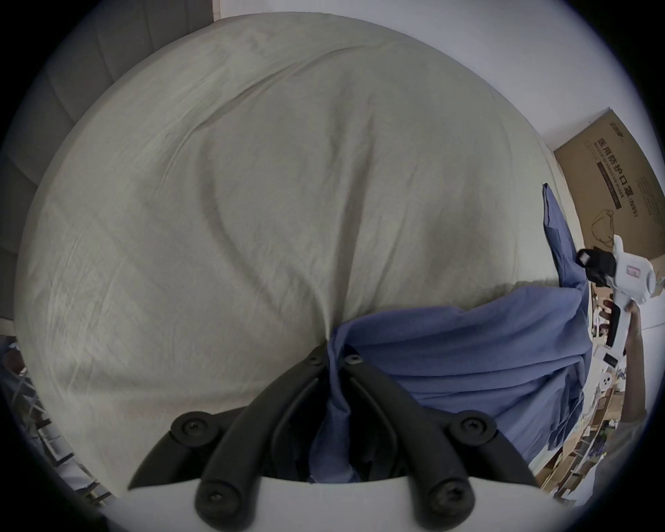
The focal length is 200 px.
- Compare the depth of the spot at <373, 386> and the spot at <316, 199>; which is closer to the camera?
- The spot at <373, 386>.
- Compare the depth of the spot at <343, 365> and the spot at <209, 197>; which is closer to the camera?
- The spot at <343, 365>.
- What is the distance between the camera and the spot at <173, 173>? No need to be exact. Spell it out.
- Four inches.
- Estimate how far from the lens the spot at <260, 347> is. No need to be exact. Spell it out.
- Four inches.
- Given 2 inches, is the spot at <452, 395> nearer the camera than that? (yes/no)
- No.
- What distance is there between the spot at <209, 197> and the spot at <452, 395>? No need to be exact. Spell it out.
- Eight inches.
